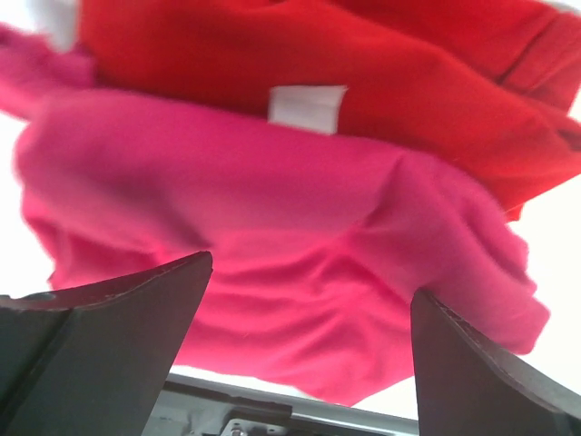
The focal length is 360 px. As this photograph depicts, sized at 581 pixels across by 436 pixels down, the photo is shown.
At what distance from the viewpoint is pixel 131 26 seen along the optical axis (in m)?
0.119

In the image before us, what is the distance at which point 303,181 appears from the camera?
4.66 inches

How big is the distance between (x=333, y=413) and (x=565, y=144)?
1.202 ft

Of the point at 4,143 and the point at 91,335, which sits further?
the point at 4,143

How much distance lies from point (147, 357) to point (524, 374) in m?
0.096

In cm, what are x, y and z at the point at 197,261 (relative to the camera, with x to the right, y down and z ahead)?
(-3.5, 1.4, 13.1)

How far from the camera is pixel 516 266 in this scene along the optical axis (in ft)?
0.483

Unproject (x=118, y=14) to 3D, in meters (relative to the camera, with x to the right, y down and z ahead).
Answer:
(-0.058, -0.070, 0.118)

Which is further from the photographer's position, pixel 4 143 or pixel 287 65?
pixel 4 143

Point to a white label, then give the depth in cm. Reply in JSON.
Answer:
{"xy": [306, 108], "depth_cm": 12.4}

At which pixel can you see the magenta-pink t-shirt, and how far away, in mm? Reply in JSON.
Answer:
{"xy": [272, 226], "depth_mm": 128}

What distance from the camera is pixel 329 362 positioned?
0.189 m

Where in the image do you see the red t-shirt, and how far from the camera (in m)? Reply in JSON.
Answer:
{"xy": [391, 73], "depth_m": 0.121}

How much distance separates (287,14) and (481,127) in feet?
0.260

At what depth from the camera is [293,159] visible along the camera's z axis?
118mm

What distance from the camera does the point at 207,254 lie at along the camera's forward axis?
0.140 metres

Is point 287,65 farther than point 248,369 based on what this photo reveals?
No

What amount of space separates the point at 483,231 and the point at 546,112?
50 mm

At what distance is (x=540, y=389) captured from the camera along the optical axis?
0.070 metres

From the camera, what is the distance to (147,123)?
0.117 m
